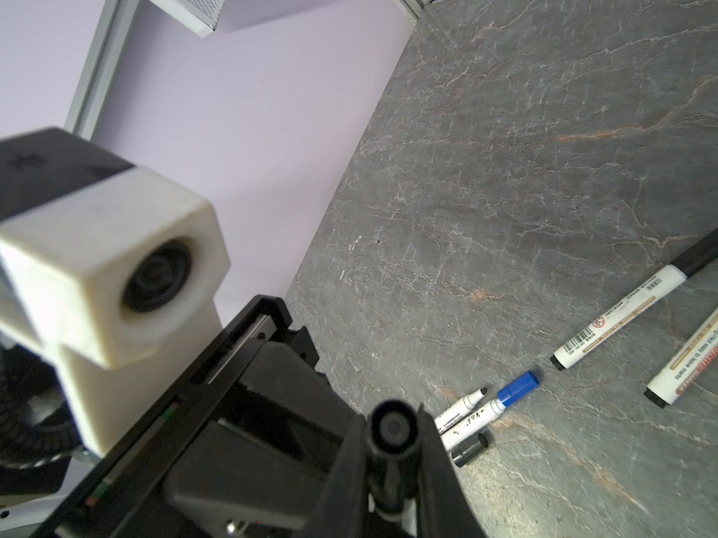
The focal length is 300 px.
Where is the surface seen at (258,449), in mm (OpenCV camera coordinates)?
(-32, 56, 106)

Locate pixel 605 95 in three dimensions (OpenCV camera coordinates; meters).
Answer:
(0.229, -0.151, 0.252)

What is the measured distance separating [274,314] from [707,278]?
0.272 meters

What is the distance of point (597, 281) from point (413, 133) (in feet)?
1.122

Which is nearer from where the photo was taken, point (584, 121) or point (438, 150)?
point (584, 121)

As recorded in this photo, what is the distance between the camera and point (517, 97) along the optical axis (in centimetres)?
33.0

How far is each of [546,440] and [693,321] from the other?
130 mm

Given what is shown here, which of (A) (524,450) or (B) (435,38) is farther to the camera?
(B) (435,38)

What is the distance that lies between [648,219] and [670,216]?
12 mm

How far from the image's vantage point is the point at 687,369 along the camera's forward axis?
0.166 m

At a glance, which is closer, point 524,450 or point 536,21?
point 524,450

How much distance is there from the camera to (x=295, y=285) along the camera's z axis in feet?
2.190

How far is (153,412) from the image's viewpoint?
11.5 centimetres

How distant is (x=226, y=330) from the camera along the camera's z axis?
5.61 inches

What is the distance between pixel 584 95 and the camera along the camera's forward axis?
26.8 centimetres

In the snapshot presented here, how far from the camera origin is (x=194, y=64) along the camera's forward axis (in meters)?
0.502

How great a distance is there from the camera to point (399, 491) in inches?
2.94

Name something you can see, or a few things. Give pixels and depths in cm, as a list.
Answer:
- uncapped pen (460, 406): 28.3 cm
- loose cap (470, 449): 26.6 cm
